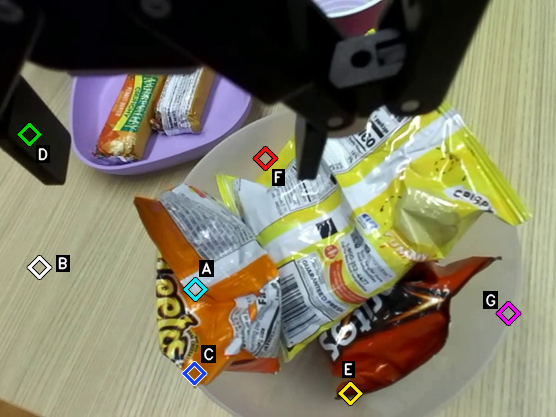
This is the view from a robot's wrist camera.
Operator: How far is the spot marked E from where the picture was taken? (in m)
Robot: 0.245
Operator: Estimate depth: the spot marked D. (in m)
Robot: 0.129
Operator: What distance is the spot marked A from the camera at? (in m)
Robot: 0.202
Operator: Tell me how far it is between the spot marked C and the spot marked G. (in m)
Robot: 0.149
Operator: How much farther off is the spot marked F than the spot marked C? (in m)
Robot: 0.114
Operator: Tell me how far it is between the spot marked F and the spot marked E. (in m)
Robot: 0.160
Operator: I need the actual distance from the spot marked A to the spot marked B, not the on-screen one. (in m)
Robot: 0.242
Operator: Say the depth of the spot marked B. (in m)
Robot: 0.370
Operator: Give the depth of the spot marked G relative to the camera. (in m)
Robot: 0.203
